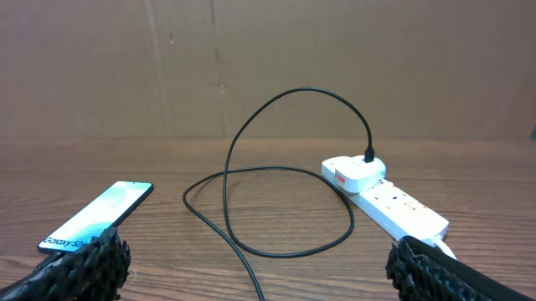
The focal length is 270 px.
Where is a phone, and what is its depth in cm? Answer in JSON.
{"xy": [106, 211], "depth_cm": 40.4}
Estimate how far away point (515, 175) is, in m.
0.457
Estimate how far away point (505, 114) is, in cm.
56.8
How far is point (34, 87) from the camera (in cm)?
66.3
